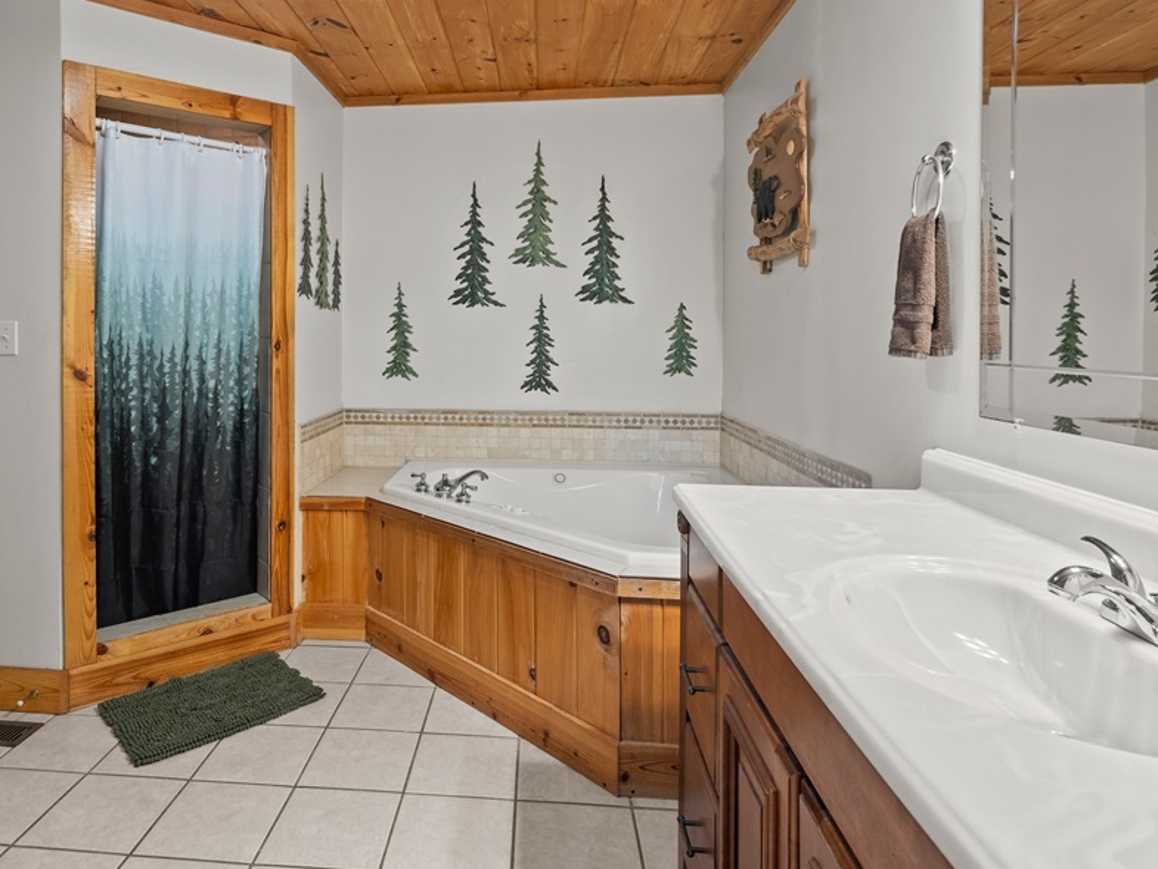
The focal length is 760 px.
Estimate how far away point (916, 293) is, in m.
1.534
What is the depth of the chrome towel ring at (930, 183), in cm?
154.5
